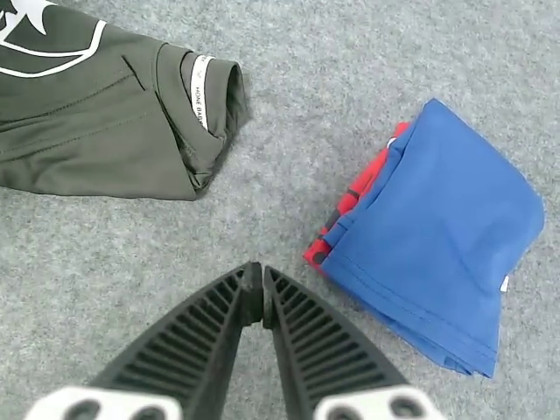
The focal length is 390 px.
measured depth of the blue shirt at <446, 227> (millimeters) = 306
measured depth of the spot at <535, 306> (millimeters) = 366
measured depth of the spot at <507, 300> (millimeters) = 359
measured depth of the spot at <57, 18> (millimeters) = 284
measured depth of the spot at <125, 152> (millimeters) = 286
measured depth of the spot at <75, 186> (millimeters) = 275
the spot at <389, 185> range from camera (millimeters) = 296
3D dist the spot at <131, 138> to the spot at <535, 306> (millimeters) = 379
